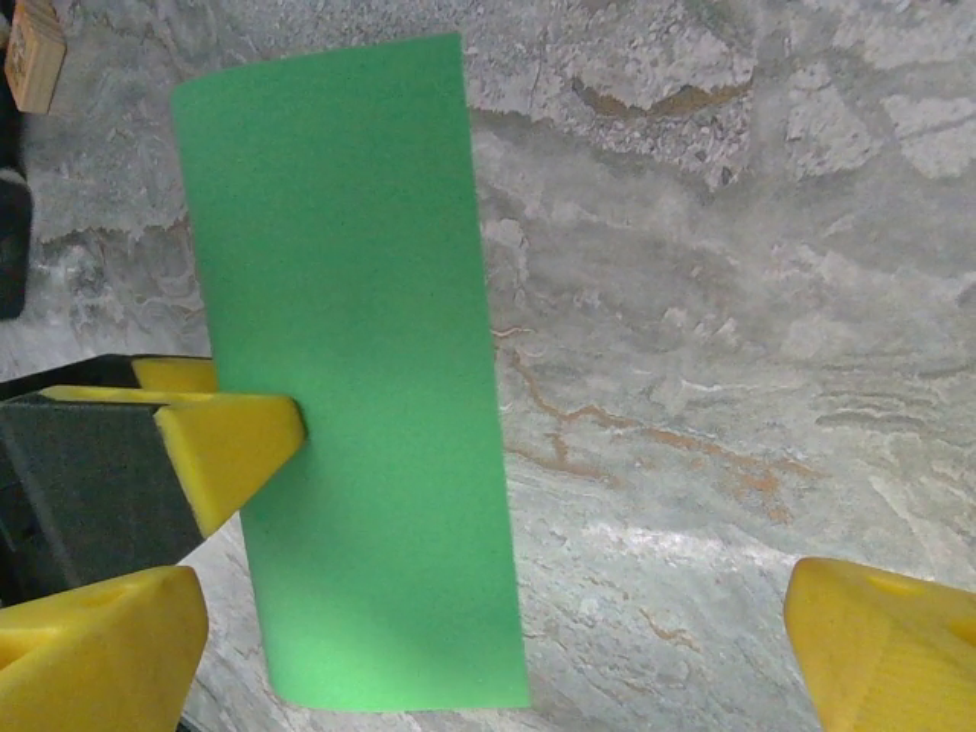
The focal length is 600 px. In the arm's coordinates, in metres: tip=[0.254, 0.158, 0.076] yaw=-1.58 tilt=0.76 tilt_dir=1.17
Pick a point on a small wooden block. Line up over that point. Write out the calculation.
Small wooden block: at (35, 52)
Going straight down, the gripper lands at: (669, 478)
Gap right in the picture ≈ -0.355 m
Gap up in the picture ≈ 0.168 m
Picture right, in the arm's axes = (cos(yaw), sin(yaw)) = (cos(-1.58), sin(-1.58)) = (-0.009, -1.000)
Picture up, in the arm's axes = (-sin(yaw), cos(yaw)) = (1.000, -0.009)
Move = gap right × picture right + gap up × picture up = -0.355 × (-0.009, -1.000) + 0.168 × (1.000, -0.009) = (0.171, 0.353) m
Target = tip + move = (0.254, 0.158) + (0.171, 0.353) = (0.425, 0.511) m
Distance to move = √(0.171² + 0.353²) = 0.392 m
Lined up before moving (within 0.02 m)? 0.392 ≥ 0.02, so no
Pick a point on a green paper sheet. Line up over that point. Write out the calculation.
Green paper sheet: at (330, 176)
Going straight down, the gripper lands at: (669, 478)
Gap right in the picture ≈ -0.097 m
Gap up in the picture ≈ 0.076 m
Picture right, in the arm's axes = (cos(yaw), sin(yaw)) = (cos(-1.58), sin(-1.58)) = (-0.009, -1.000)
Picture up, in the arm's axes = (-sin(yaw), cos(yaw)) = (1.000, -0.009)
Move = gap right × picture right + gap up × picture up = -0.097 × (-0.009, -1.000) + 0.076 × (1.000, -0.009) = (0.077, 0.096) m
Target = tip + move = (0.254, 0.158) + (0.077, 0.096) = (0.331, 0.254) m
Distance to move = √(0.077² + 0.096²) = 0.123 m
Lined up before moving (within 0.02 m)? 0.123 ≥ 0.02, so no
